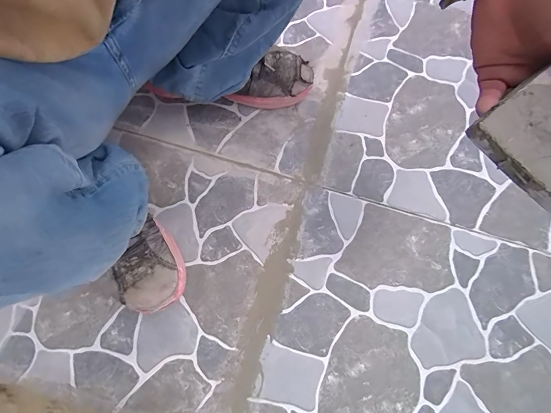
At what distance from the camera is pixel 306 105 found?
55.2 centimetres

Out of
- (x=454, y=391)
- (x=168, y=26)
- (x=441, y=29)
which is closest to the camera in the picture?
(x=168, y=26)

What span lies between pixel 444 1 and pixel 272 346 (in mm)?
416

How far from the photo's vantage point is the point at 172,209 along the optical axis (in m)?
0.492

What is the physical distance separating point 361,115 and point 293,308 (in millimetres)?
323

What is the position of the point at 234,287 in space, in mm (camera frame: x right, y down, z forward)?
(-58, 113, 459)

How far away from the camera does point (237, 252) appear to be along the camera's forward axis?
1.549 ft

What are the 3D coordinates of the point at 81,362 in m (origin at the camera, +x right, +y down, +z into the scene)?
(-0.258, 0.208, 0.427)

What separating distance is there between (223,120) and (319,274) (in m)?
0.287

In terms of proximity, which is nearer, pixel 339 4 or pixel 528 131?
pixel 528 131

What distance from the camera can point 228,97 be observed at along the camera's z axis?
21.21 inches

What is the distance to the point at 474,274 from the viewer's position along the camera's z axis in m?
0.472

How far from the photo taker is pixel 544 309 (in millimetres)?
462

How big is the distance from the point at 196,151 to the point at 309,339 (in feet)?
1.067

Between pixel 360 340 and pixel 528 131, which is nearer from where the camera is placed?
pixel 528 131

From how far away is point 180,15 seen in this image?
0.329 meters

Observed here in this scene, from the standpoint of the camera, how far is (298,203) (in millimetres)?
498

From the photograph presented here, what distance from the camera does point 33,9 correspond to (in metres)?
0.180

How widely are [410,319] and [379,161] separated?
233 millimetres

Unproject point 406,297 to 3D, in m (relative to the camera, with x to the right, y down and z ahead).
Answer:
(0.178, 0.125, 0.459)

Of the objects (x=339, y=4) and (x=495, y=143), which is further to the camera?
(x=339, y=4)

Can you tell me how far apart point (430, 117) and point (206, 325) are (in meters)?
0.468

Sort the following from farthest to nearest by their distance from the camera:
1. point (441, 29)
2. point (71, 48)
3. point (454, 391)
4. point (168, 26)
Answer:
point (441, 29)
point (454, 391)
point (168, 26)
point (71, 48)
